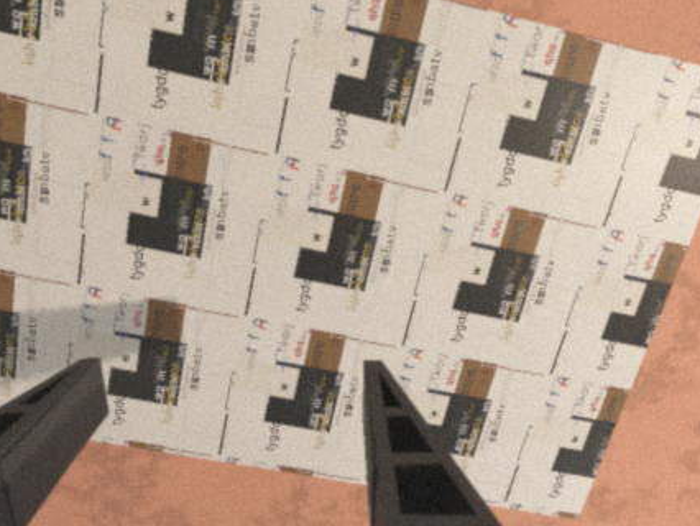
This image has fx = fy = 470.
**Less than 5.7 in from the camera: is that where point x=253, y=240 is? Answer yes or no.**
no

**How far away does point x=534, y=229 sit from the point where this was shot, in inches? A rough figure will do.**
8

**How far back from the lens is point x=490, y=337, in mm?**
209

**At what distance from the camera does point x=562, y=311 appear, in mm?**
207

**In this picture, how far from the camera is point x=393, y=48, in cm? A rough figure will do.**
17

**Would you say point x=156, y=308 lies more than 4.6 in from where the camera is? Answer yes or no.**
yes

